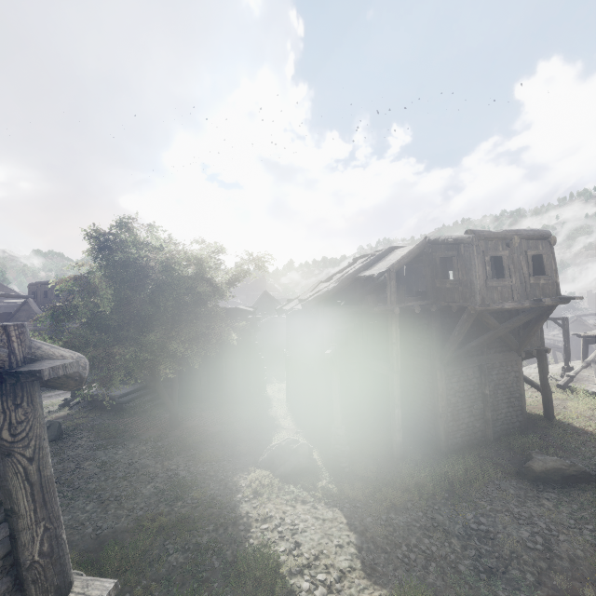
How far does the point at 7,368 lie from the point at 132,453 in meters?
12.8

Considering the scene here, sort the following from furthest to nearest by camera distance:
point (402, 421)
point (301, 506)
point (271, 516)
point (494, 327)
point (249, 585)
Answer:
point (402, 421) > point (494, 327) > point (301, 506) > point (271, 516) > point (249, 585)

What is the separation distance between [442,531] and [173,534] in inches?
321

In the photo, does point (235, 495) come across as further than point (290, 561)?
Yes

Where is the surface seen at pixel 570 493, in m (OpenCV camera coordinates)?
(9.53, 6.82, 10.42)

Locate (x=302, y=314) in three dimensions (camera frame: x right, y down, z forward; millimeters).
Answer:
(234, 910, 16641)

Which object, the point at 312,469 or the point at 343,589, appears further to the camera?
the point at 312,469

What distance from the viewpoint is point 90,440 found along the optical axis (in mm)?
14906

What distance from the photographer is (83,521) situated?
933 centimetres

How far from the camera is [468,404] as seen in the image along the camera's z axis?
14.0 meters

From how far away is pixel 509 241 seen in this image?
1222 cm

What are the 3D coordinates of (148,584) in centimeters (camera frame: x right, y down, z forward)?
(-364, 698, 727)

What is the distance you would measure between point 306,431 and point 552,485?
9.80m

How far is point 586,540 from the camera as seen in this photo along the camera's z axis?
27.6 feet

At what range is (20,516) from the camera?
132 inches

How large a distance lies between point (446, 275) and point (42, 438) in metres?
14.0

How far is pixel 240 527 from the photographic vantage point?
9000mm

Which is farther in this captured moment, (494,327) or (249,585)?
(494,327)

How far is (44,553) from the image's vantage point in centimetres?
347

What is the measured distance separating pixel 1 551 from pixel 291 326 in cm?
1571

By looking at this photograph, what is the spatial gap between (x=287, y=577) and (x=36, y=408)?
741 cm

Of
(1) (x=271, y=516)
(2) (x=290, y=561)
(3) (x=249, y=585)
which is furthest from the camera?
(1) (x=271, y=516)

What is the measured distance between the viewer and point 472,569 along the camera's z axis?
26.3ft
